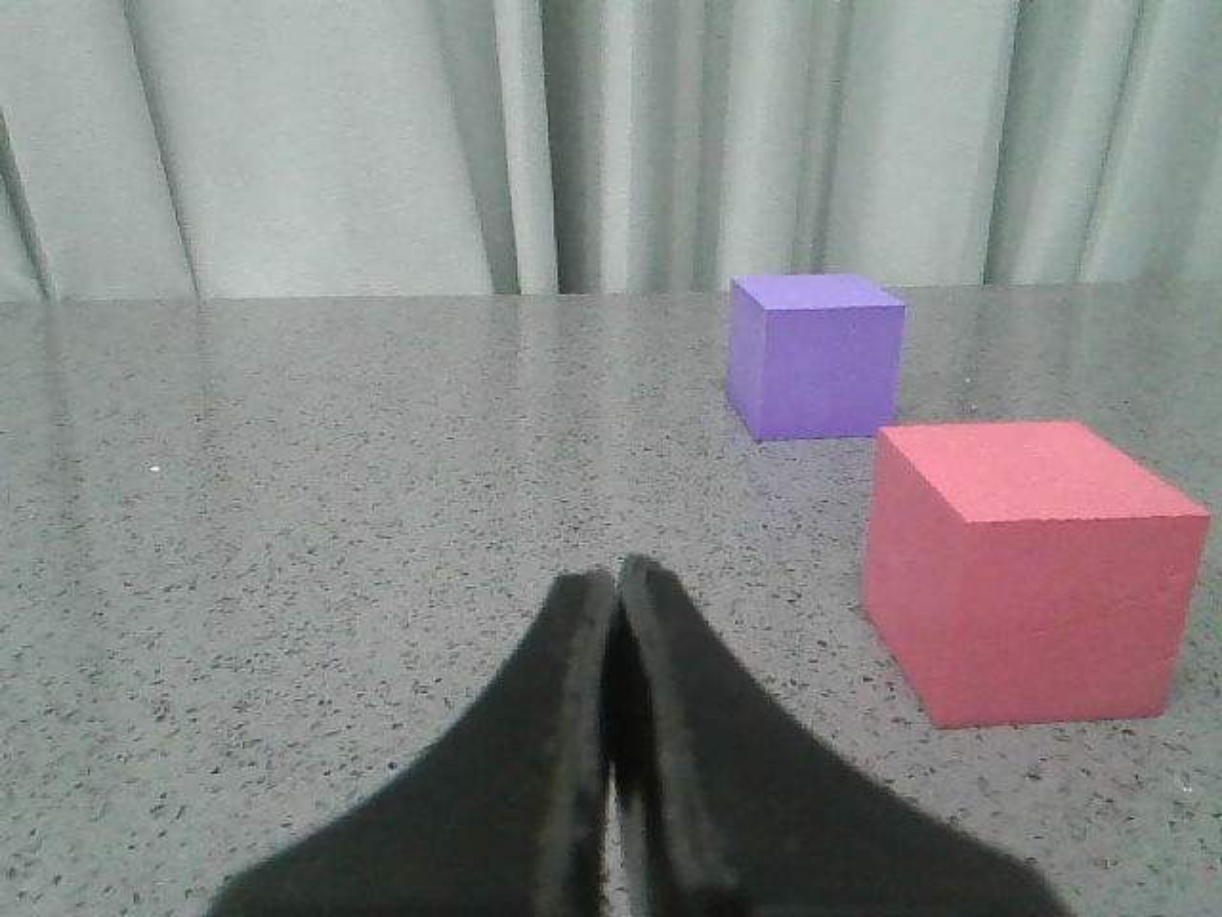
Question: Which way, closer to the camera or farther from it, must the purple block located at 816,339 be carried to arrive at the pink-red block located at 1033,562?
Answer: Closer

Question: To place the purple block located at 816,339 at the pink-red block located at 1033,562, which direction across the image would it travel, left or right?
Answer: Right

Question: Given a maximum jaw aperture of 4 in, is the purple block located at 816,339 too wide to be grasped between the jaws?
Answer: No

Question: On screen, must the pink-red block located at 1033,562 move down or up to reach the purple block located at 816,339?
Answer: Up

